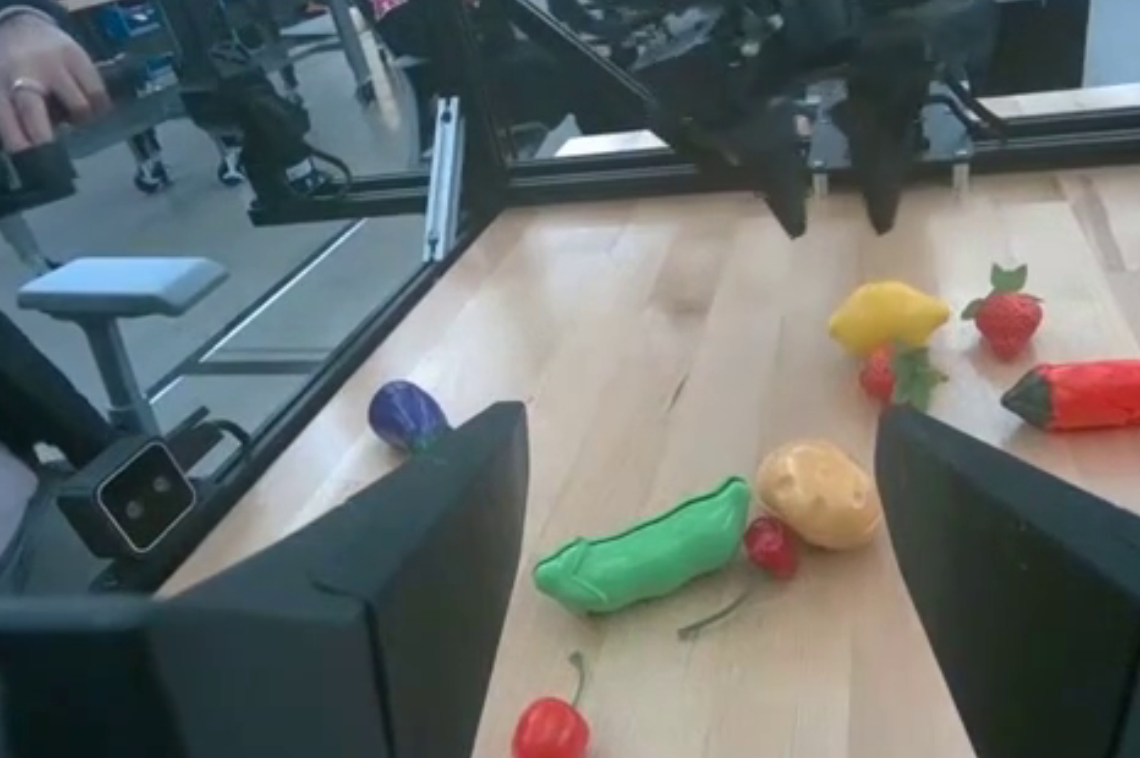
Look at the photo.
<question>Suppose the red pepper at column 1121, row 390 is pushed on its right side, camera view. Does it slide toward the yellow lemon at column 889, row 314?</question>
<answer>yes</answer>
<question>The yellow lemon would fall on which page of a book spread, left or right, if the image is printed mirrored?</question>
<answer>left</answer>
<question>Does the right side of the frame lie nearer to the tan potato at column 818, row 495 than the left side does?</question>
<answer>yes</answer>
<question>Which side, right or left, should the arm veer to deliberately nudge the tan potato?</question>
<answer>right</answer>
